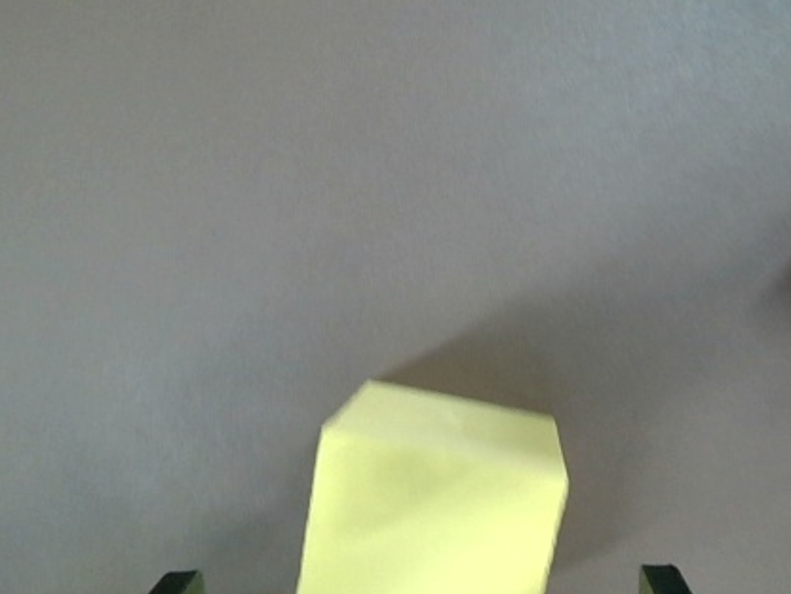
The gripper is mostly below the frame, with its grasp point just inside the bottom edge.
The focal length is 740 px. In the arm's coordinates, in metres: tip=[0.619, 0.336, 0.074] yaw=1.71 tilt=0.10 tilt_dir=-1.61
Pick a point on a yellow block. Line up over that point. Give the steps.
Yellow block: pixel (432, 541)
Spot straight below the gripper: (434, 549)
Offset right in the picture ≈ 0.000 m
Offset up in the picture ≈ 0.002 m
Picture right, in the arm's axes = (cos(yaw), sin(yaw)) = (cos(1.71), sin(1.71)) = (-0.139, 0.990)
Picture up, in the arm's axes = (-sin(yaw), cos(yaw)) = (-0.990, -0.139)
Move = offset right × picture right + offset up × picture up = 0.000 × (-0.139, 0.990) + 0.002 × (-0.990, -0.139) = (-0.002, 0.000) m
New position = tip + move = (0.619, 0.336) + (-0.002, 0.000) = (0.617, 0.336) m
Distance to move = √((-0.002)² + 0.000²) = 0.002 m
Already lined up (within 0.02 m)? 0.002 < 0.02, so yes
